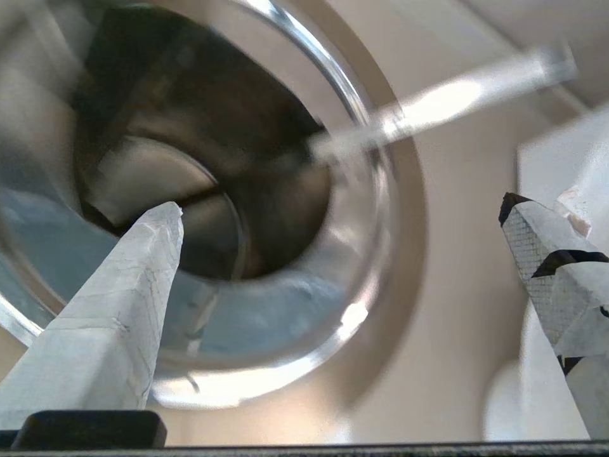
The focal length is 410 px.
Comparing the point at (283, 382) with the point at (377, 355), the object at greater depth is the point at (377, 355).
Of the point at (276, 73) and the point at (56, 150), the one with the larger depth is the point at (276, 73).
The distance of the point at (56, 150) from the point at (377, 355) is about 209 mm.
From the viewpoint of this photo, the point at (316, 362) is 231 mm away.
